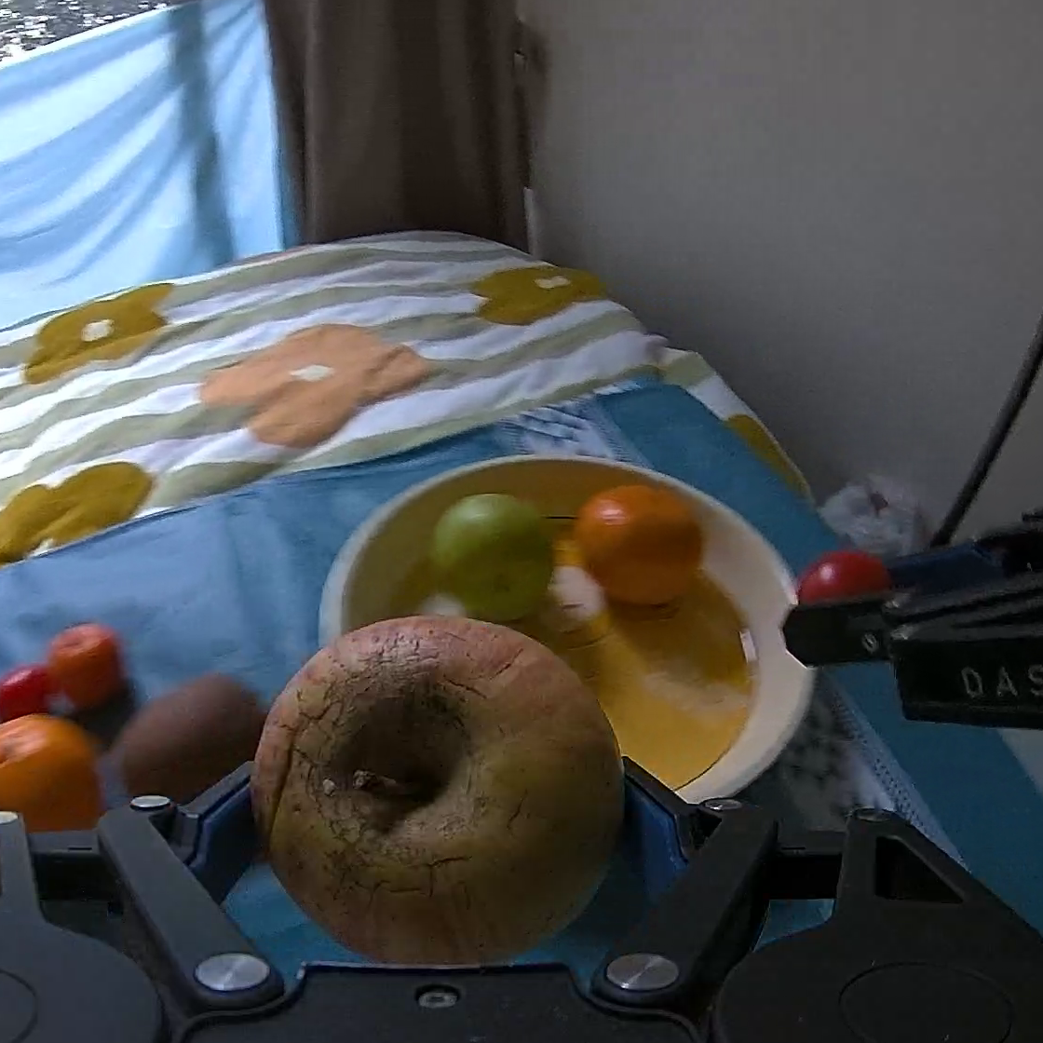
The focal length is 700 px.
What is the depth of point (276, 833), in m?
0.12
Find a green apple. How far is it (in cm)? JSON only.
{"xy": [494, 543], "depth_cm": 28.0}
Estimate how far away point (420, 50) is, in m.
1.07
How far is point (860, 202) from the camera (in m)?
0.63
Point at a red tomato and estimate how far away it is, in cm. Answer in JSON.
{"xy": [22, 694], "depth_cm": 26.9}
